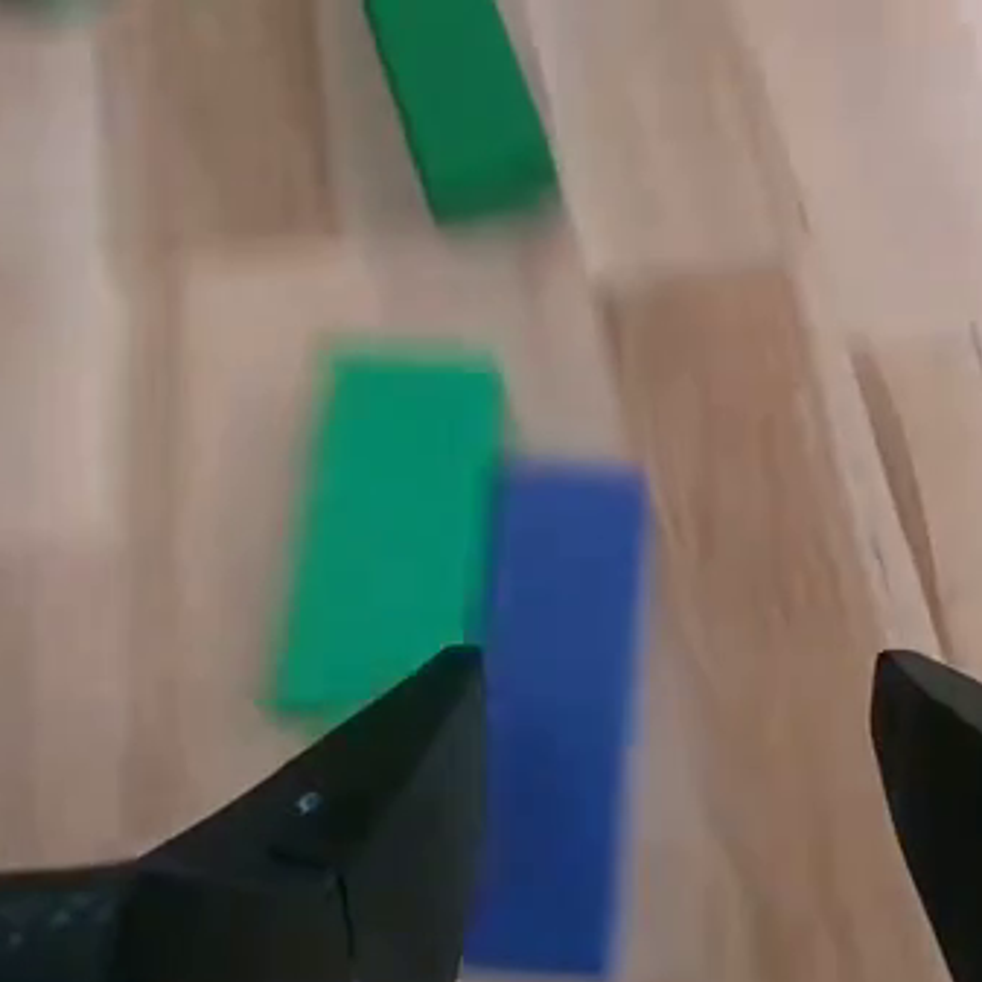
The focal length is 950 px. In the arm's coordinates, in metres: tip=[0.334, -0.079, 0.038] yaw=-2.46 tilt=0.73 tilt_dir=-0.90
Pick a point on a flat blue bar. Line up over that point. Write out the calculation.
Flat blue bar: at (558, 700)
Where the gripper would land: (686, 743)
Gap right in the image ≈ -0.020 m
Gap up in the image ≈ 0.005 m
Image right, in the arm's axes = (cos(yaw), sin(yaw)) = (cos(-2.46), sin(-2.46)) = (-0.777, -0.630)
Image up, in the arm's axes = (-sin(yaw), cos(yaw)) = (0.630, -0.777)
Move = gap right × image right + gap up × image up = -0.020 × (-0.777, -0.630) + 0.005 × (0.630, -0.777) = (0.019, 0.009) m
Target = tip + move = (0.334, -0.079) + (0.019, 0.009) = (0.353, -0.070) m
Length of the move = √(0.019² + 0.009²) = 0.021 m
Lined up already (within 0.02 m)? 0.021 ≥ 0.02, so no
